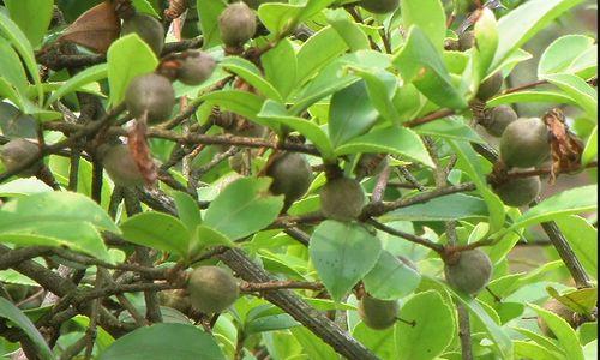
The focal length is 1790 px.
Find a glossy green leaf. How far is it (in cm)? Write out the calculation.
Location: (389, 144)
Edge pixels: (339, 147), (424, 147)
Span in pixels = 424 - 339 = 85 px
Real span ≈ 3.2 cm
Distance from the camera = focal length · real span / span in pixels = 1790 · 3.2 / 85 = 67.4 cm
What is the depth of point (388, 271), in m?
0.738
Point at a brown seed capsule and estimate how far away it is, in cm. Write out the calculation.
Location: (289, 177)
Edge pixels: (289, 153), (291, 205)
Span in pixels = √((291 - 289)² + (205 - 153)²) = 52 px
Real span ≈ 2.1 cm
Distance from the camera = focal length · real span / span in pixels = 1790 · 2.1 / 52 = 72.3 cm
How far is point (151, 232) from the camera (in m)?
0.722
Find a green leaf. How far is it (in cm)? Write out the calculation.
Location: (442, 209)
Edge pixels: (382, 217), (485, 205)
Span in pixels = √((485 - 382)² + (217 - 205)²) = 104 px
Real span ≈ 4.4 cm
Distance from the camera = focal length · real span / span in pixels = 1790 · 4.4 / 104 = 75.7 cm
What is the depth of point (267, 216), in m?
0.702
